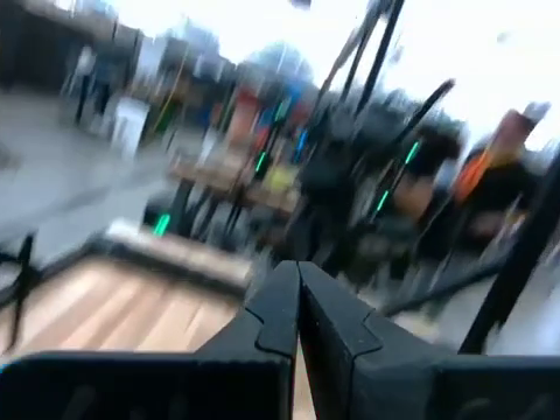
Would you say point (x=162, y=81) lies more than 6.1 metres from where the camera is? no
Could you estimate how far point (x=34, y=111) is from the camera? around 4.82 metres
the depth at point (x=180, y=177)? around 1.67 metres
